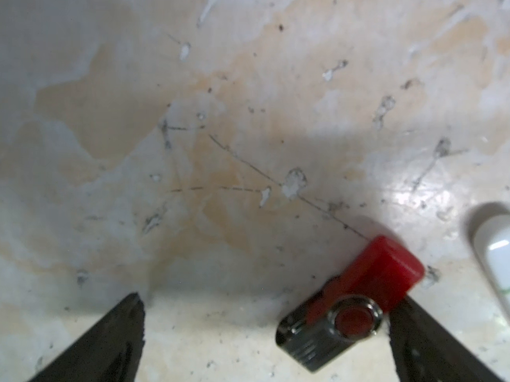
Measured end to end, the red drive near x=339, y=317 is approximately 0.052m.
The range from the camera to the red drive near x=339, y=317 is 0.084m.
